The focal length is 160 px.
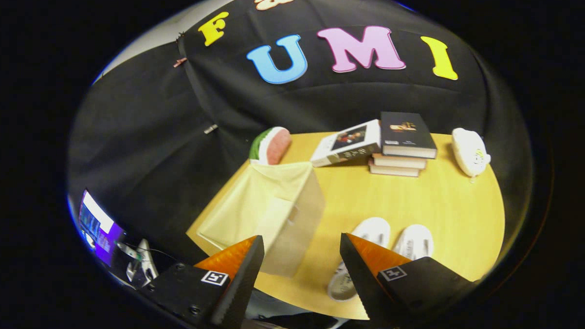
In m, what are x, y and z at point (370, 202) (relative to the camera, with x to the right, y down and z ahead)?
(0.206, 0.114, 0.374)

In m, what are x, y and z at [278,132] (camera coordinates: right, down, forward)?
(-0.063, -0.167, 0.704)

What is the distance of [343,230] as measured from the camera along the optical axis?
0.34 metres

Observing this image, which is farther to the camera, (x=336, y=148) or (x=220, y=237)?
(x=336, y=148)

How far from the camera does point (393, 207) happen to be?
33.1 cm

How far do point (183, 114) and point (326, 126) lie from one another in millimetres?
934

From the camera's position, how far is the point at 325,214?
0.40 metres

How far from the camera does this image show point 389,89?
55.4 centimetres

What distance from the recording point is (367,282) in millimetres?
65

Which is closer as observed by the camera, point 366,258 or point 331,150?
point 366,258

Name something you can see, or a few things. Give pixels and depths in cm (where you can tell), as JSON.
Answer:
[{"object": "storage box", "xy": [273, 211], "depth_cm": 47.4}, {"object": "table", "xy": [448, 207]}]

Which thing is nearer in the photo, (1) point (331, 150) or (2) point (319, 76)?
(1) point (331, 150)

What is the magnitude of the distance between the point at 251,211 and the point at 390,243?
1.253 feet

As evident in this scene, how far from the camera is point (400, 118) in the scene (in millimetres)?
455

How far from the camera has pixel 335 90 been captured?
2.208 ft

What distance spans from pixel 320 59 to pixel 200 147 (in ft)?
3.05

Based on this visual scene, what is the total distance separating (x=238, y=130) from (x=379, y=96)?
0.87m

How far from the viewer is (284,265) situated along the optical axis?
0.812ft
